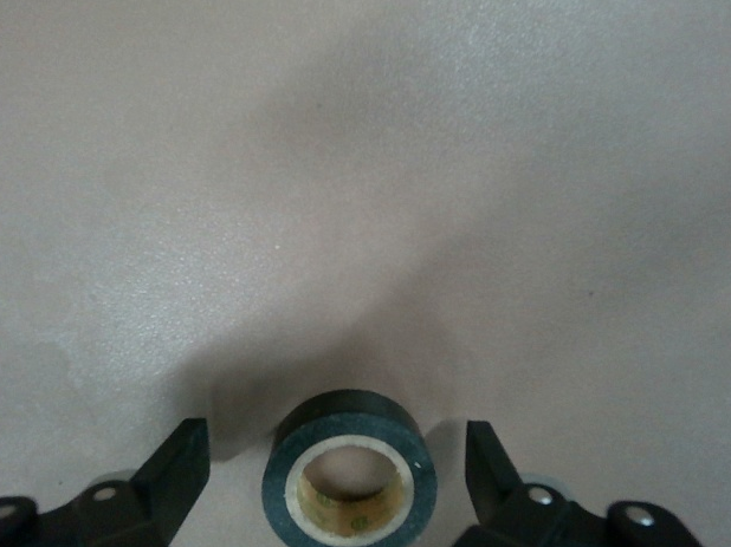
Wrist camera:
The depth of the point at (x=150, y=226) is 14.1 centimeters.
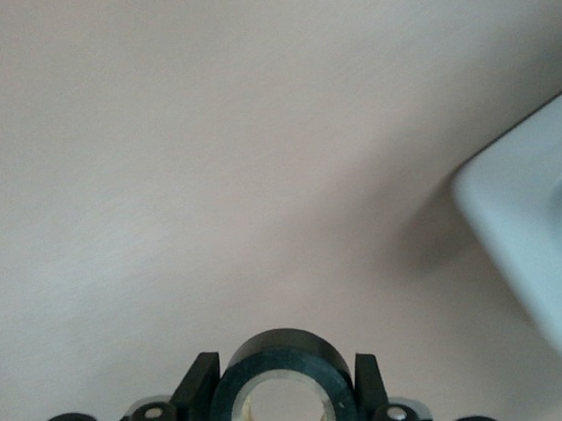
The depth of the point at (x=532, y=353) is 26.3 centimeters.
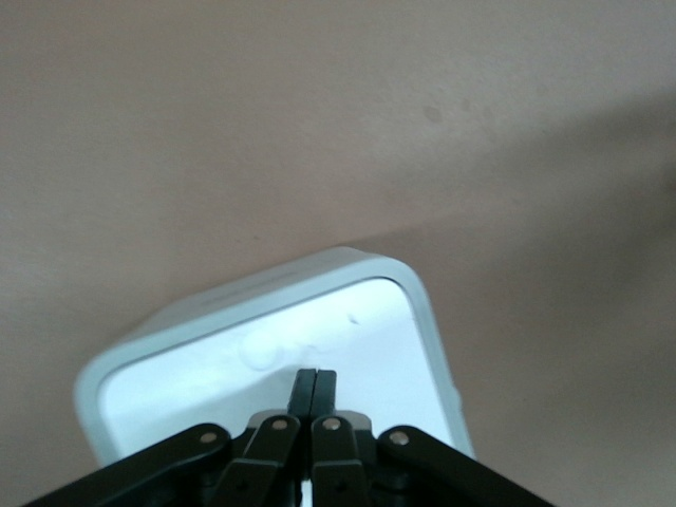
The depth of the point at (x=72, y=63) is 24.8 centimeters.
